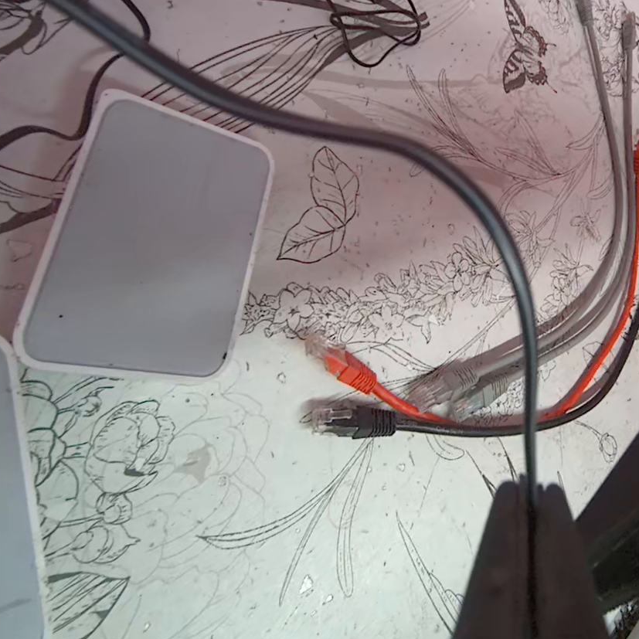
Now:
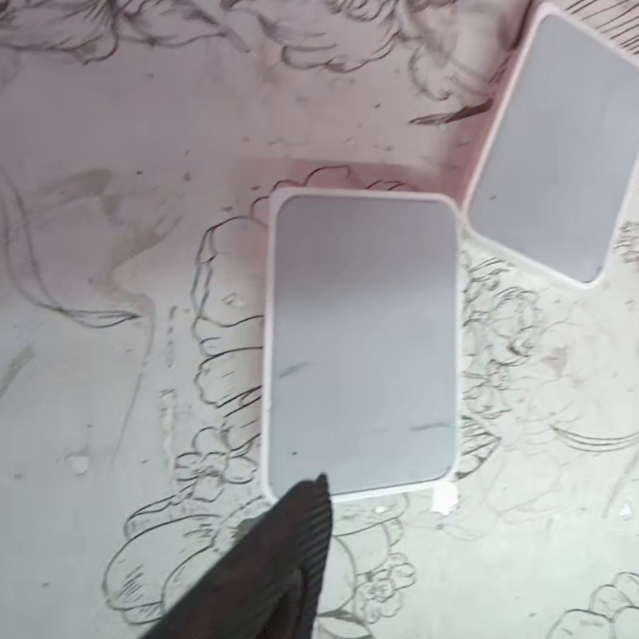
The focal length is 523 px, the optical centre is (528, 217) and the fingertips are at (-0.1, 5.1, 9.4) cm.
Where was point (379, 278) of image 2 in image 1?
out of view
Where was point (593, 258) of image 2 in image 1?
[214, 347]
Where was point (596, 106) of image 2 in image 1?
[195, 188]
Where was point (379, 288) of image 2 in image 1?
out of view
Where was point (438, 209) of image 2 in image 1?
out of view
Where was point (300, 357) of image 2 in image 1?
out of view
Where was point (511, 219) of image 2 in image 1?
[84, 335]
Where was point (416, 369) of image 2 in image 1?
out of view
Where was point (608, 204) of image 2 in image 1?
[227, 286]
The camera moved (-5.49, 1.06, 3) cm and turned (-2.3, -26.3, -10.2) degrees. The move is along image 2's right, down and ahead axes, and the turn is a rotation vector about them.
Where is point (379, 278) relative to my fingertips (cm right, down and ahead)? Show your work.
Same point in image 1: out of view, so can't triangulate
Estimated depth ~ 19.4 cm
Right of the camera ~ -5.5 cm
Down from the camera ~ 2.1 cm
From the fingertips = (right, down, depth) - fingertips = (-5.5, 2.1, 19.4) - (-0.1, 5.1, 9.4) = (-5.4, -3.0, 10.0) cm
Would the fingertips close on that exact spot? no
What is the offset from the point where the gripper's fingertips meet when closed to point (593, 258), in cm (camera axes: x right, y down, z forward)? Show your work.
Same point in image 1: (214, 347)
Lens distortion: small
With the camera's turn undone = (214, 347) rotated by (2.3, 26.3, 10.2) degrees = (472, 278)
Parallax in x = 472 - 593 = -121 px
Pixels from centre = 472 - 528 = -56 px
Depth = (focal length * move right - pixels from centre * move ahead) / parallax = (523 * (-5.49) - (-56) * 3) / (-121) = (-2871.27 - (-168)) / (-121) = -2703.27 / (-121) = 22.3 cm
Right of the camera = (x - centre x) * depth / focal length = (593 - 528) * 22.3 / 523 = 2.8 cm
Down from the camera = (y - centre y) * depth / focal length = (258 - 217) * 22.3 / 523 = 1.7 cm
From the fingertips = (right, down, depth) - fingertips = (2.8, 1.7, 22.3) - (-0.1, 5.1, 9.4) = (2.9, -3.4, 12.9) cm
Would the fingertips close on that exact spot? no
